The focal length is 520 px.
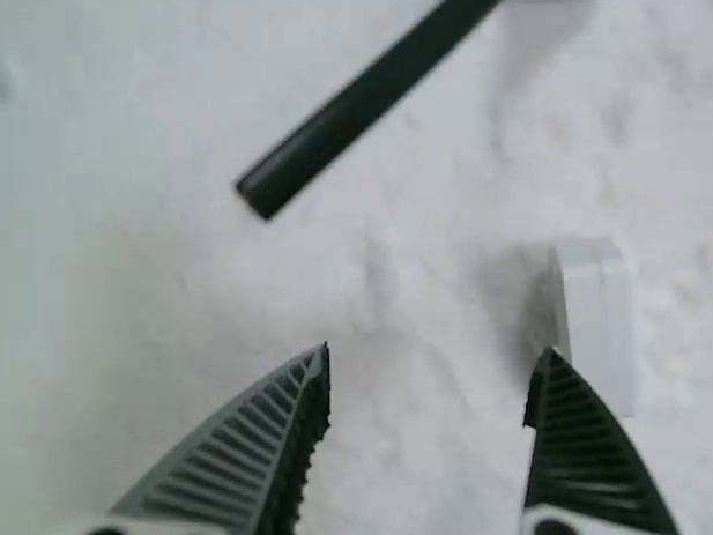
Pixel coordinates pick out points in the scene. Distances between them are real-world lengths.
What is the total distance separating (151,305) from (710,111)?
19.9 centimetres

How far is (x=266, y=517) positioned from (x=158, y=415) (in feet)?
0.46

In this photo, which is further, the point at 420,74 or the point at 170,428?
the point at 170,428

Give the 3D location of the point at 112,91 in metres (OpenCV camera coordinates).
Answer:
(-0.092, -0.066, 0.197)

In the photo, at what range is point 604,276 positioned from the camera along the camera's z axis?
165 millimetres

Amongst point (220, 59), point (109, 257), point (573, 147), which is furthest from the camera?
point (109, 257)

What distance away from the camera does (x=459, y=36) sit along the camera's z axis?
171 mm

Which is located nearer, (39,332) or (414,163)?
(414,163)

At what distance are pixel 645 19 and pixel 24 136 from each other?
0.23 m

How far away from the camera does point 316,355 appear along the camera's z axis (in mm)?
125

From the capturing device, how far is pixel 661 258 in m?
0.16

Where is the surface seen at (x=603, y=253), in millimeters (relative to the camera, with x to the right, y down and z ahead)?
(76, -4, 164)

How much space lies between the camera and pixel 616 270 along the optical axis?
16.4cm

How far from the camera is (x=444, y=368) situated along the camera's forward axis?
0.591 feet

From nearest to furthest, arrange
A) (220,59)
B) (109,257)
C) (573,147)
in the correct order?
(573,147) < (220,59) < (109,257)

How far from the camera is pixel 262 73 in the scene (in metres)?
0.18

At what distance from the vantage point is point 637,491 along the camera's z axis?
0.09m

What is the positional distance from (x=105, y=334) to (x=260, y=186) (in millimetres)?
90

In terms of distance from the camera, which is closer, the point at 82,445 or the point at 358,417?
the point at 358,417

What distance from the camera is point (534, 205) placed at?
0.17 m

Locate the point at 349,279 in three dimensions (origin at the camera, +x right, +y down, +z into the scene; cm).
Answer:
(-0.2, 0.4, 18.5)

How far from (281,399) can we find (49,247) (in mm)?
155

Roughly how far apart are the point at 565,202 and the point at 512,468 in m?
0.09
